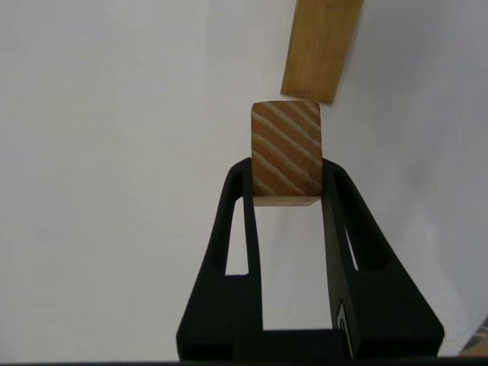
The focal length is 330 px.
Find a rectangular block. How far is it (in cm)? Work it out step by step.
Position in the image: (285, 149)
Edge pixels: (251, 152), (321, 152)
Apparent size = 321 - 251 = 70 px
Physical size ≈ 2.5 cm
Depth = focal length · physical size / apparent size = 330 · 2.5 / 70 = 11.8 cm
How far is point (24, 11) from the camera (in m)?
0.224
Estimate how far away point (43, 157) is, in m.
0.288
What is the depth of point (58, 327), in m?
0.434
